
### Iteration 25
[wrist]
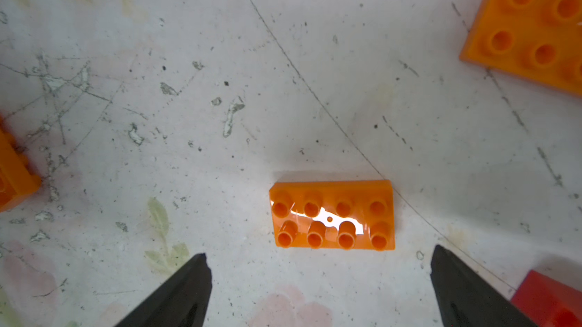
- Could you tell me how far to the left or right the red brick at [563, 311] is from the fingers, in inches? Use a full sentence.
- To line the gripper up with the red brick at [563, 311], it needs to move 4.1in right.

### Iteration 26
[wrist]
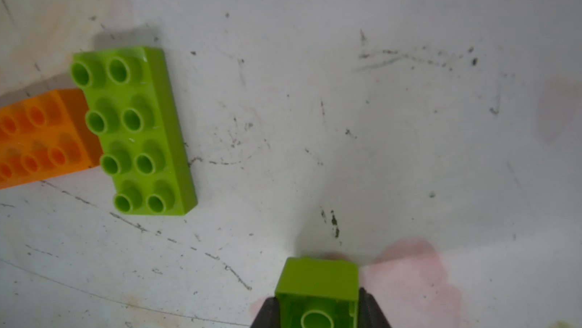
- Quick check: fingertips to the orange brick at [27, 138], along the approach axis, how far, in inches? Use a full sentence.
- Looking down the gripper's axis, the fingertips are behind the orange brick at [27, 138] by 1.4in.
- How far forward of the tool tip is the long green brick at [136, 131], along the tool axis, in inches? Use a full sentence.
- The approach depth from the fingertips to the long green brick at [136, 131] is about 1.0in.
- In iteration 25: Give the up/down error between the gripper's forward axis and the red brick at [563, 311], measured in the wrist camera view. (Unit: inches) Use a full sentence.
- Relative to where the jaws point in the wrist view, the red brick at [563, 311] is 0.8in down.

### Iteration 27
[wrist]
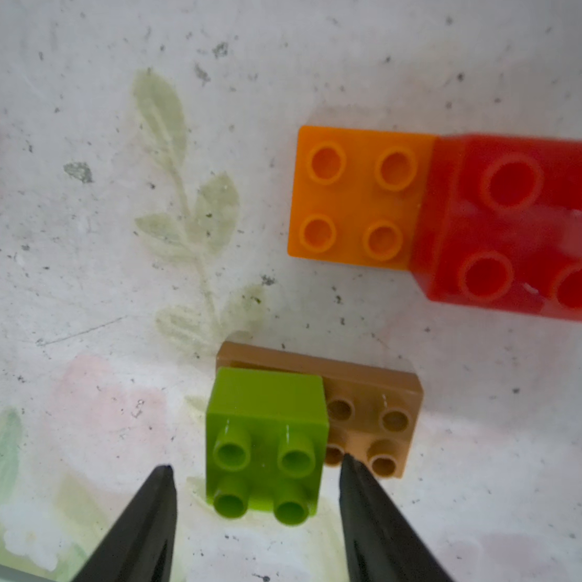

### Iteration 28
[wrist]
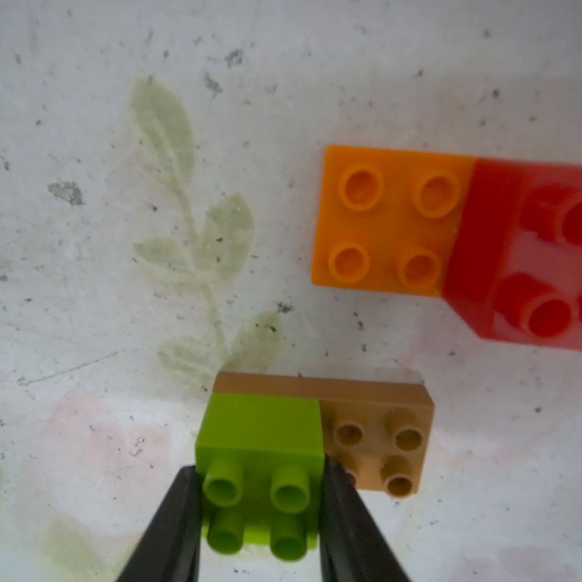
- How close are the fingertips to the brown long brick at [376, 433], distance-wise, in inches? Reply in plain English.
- Distance from the fingertips to the brown long brick at [376, 433]: 1.5in.
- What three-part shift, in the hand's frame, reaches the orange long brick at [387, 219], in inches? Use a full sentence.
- Getting the fingertips onto the orange long brick at [387, 219] requires moving 1.2in right, 2.5in up and 0.6in forward.
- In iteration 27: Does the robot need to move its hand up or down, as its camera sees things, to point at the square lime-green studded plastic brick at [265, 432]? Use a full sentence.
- In image space, the end effector points at the square lime-green studded plastic brick at [265, 432] after moving up.
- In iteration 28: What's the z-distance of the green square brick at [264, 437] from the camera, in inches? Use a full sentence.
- The green square brick at [264, 437] sits 3.5in from the camera.
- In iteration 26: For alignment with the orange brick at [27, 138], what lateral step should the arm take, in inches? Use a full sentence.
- The lateral move that lines the hand up with the orange brick at [27, 138] is 4.9in left.
